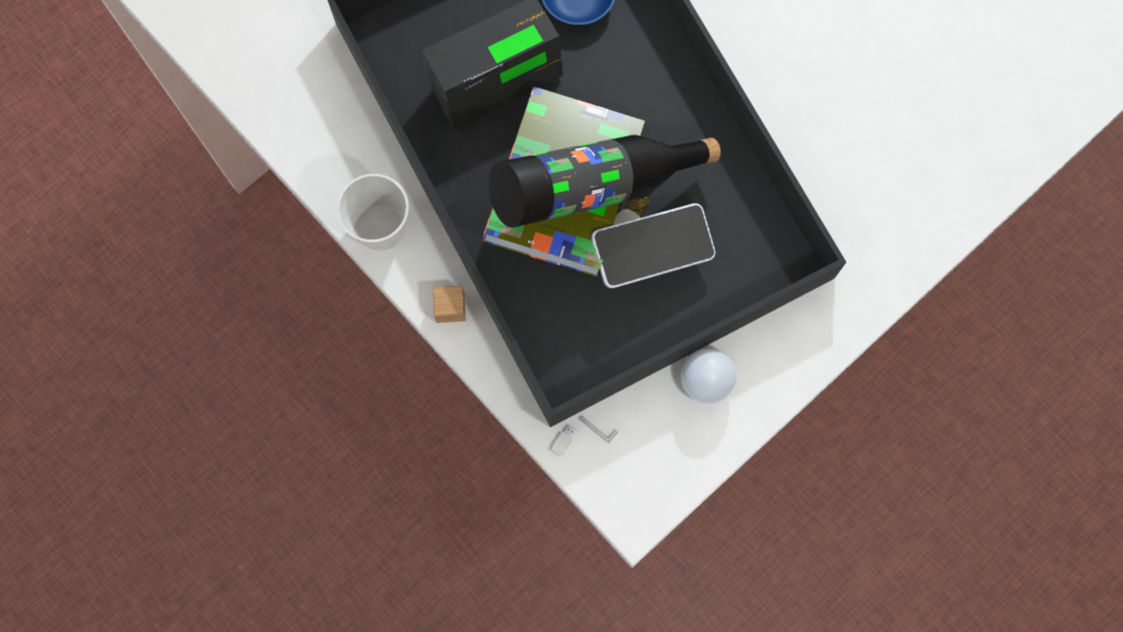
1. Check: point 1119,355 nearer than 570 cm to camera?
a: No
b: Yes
b
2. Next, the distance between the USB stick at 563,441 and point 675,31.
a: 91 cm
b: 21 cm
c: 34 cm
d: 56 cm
d
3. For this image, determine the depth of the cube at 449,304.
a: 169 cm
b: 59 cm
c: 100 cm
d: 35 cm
a
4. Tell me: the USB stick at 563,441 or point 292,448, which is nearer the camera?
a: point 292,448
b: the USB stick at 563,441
b
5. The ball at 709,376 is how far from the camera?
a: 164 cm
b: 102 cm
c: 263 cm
a
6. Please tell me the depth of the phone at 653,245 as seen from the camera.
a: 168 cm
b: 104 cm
a
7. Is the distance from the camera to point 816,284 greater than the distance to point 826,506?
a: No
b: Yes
a
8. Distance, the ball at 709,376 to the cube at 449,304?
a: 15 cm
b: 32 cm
b
